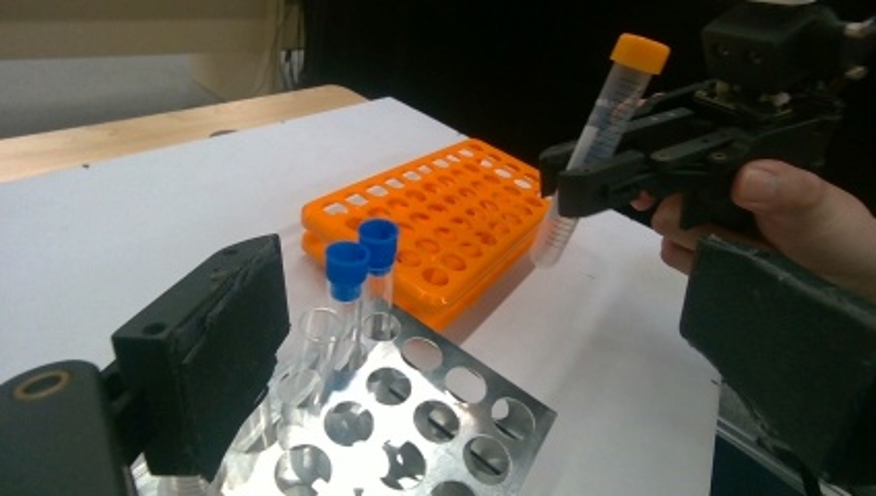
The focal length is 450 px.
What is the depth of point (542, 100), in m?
1.140
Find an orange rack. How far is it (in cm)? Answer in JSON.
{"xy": [463, 203], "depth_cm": 36.4}
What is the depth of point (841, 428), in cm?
6.2
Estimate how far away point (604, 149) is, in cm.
19.9
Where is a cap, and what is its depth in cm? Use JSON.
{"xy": [348, 255], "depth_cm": 16.8}
